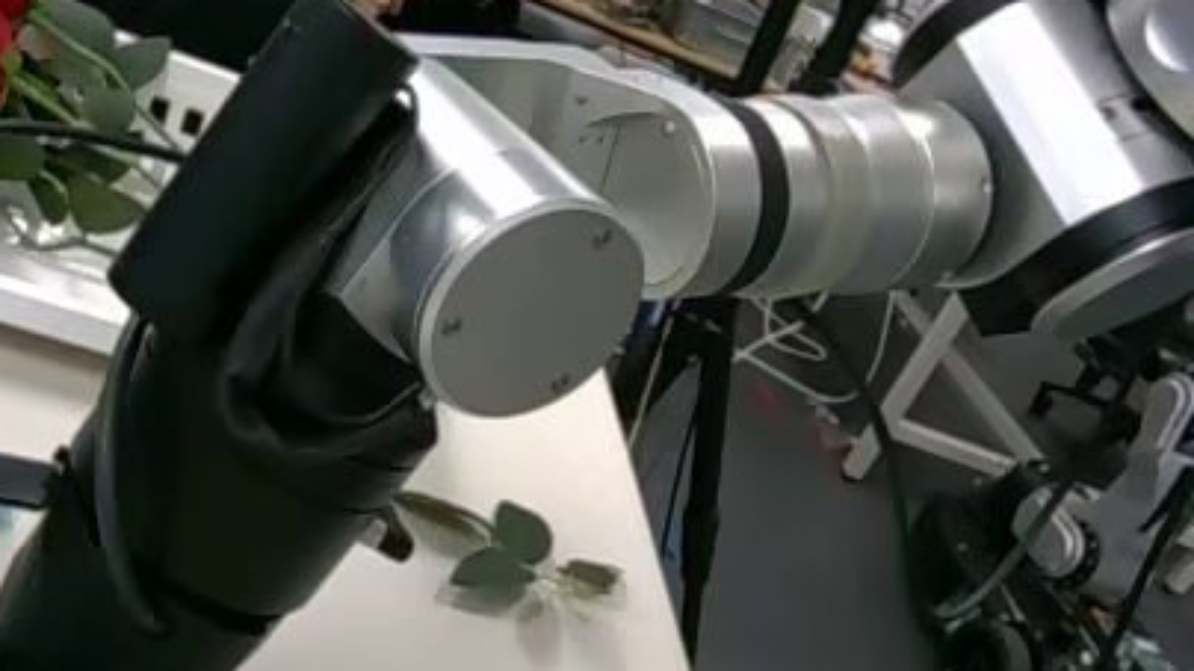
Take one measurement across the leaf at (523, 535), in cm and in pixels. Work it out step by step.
True span ≈ 3.8 cm
Endpoints: (495, 516), (549, 552)
Span in the image = sqrt((549 - 495)^2 + (552 - 516)^2) = 65 px
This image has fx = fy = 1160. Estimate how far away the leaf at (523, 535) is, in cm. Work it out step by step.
Distance from the camera = focal length * true span / span in the image = 1160 * 3.8 / 65 = 67.8 cm
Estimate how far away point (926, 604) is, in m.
2.313
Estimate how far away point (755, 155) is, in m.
0.395
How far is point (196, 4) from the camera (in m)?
1.063
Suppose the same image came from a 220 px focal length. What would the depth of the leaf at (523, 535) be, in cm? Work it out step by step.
Distance from the camera = focal length * true span / span in the image = 220 * 3.8 / 65 = 12.9 cm
